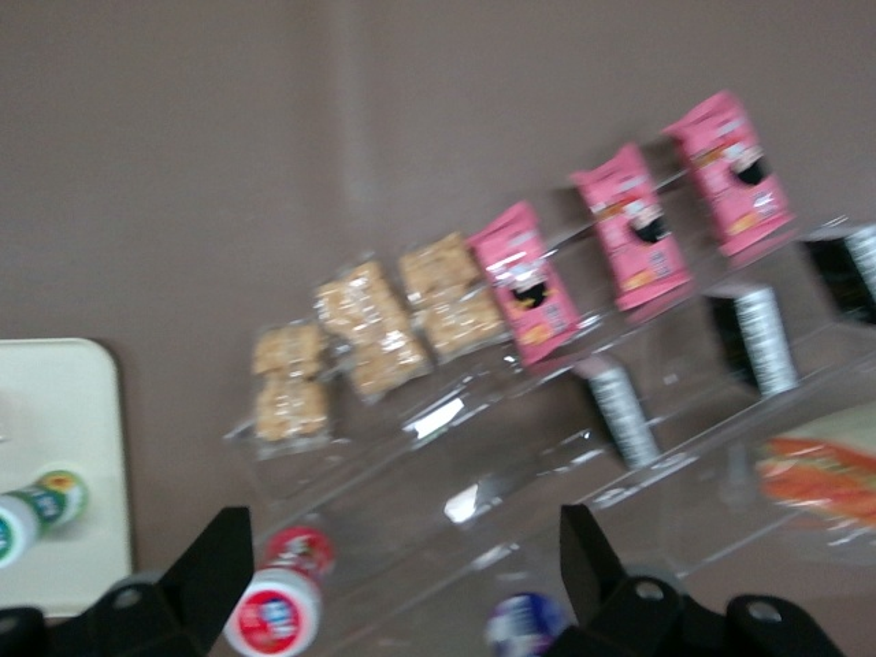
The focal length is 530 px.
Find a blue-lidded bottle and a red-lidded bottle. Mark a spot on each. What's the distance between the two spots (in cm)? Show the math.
Blue-lidded bottle: at (526, 624), depth ≈ 32.8 cm
Red-lidded bottle: at (279, 609), depth ≈ 33.6 cm
Offset across the image ≈ 15.7 cm
Depth offset = 33.6 - 32.8 = 0.8 cm
Straight-line distance = √(offset across the image² + depth offset²) = √(15.7² + 0.8²) = 15.7 cm
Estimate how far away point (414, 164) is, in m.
0.48
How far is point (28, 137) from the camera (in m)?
0.48
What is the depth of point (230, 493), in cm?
50.5
